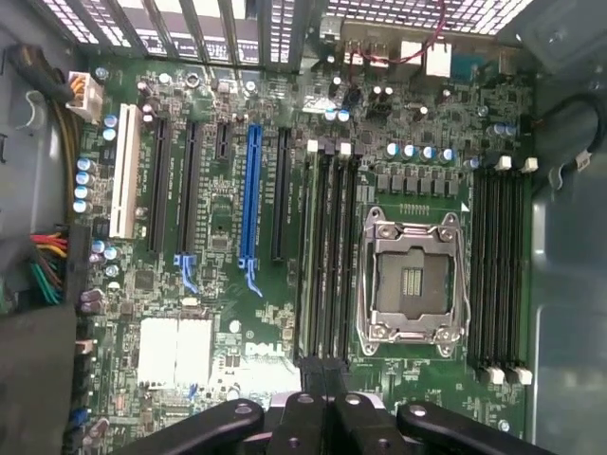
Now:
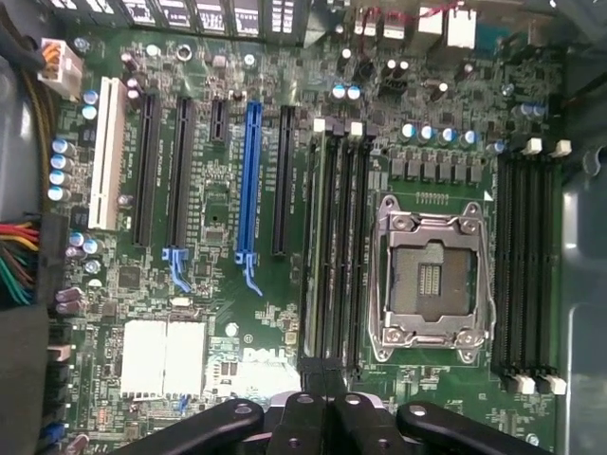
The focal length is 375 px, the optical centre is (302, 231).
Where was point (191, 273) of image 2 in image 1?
[199, 276]
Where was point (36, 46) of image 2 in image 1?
[63, 78]
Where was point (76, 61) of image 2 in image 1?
[98, 89]
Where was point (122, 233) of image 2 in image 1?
[138, 241]
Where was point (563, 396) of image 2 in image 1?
[531, 386]
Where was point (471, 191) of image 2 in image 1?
[450, 202]
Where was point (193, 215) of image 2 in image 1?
[201, 225]
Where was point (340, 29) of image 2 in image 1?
[331, 59]
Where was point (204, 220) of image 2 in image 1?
[210, 229]
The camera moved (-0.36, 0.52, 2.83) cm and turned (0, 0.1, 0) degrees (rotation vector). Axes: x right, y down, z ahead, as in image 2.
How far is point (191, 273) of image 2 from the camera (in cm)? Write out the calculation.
Same point in image 1: (199, 276)
Lens distortion: small
Without the rotation = (199, 276) rotated by (0, -0.1, 0) degrees = (198, 276)
Disparity in x = 198 − 191 = 7 px, too small to triangulate
Estimated depth ≈ 22.2 cm
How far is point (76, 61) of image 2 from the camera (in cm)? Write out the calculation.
Same point in image 1: (98, 89)
Lens distortion: small
Without the rotation = (98, 89) rotated by (0, -0.1, 0) degrees = (97, 89)
Disparity in y = 89 − 61 = 28 px
Pixels from centre = 89 − 231 = -142 px
Depth = (focal length × move down − pixels from centre × move ahead) / disparity = (375 × 0.52 − (-142) × 2.83) / 28 = (195 − (-401.86)) / 28 = 596.86 / 28 = 21.3 cm
